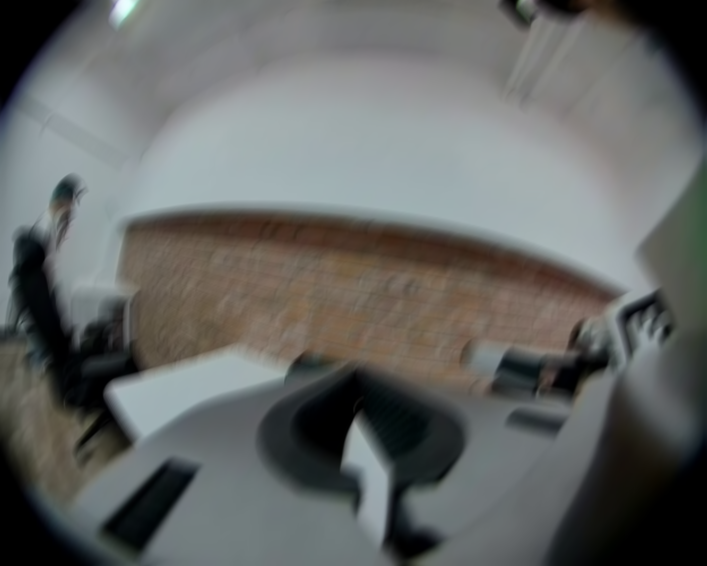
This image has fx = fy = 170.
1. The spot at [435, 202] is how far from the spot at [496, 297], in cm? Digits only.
51.5
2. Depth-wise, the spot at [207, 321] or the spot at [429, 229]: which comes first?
spot at [429, 229]
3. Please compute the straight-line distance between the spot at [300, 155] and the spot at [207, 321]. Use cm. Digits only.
99.2
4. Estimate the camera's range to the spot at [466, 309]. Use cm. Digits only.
66.1
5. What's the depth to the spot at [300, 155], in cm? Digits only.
65.0
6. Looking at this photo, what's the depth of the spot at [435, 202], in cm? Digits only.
57.1
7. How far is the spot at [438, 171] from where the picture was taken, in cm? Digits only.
57.8
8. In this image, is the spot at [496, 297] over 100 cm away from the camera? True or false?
false
